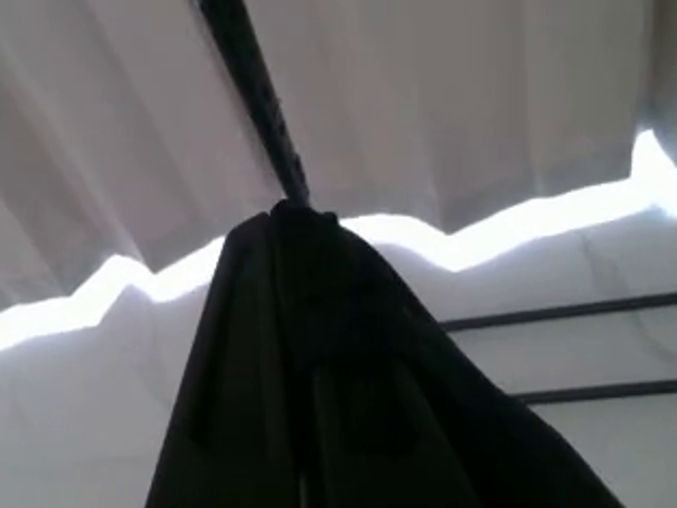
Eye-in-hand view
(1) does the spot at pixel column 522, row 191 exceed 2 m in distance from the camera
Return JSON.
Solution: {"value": false}
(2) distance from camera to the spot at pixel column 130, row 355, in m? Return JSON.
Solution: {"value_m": 1.30}
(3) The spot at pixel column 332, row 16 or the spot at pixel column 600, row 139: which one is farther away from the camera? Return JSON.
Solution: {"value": "spot at pixel column 600, row 139"}
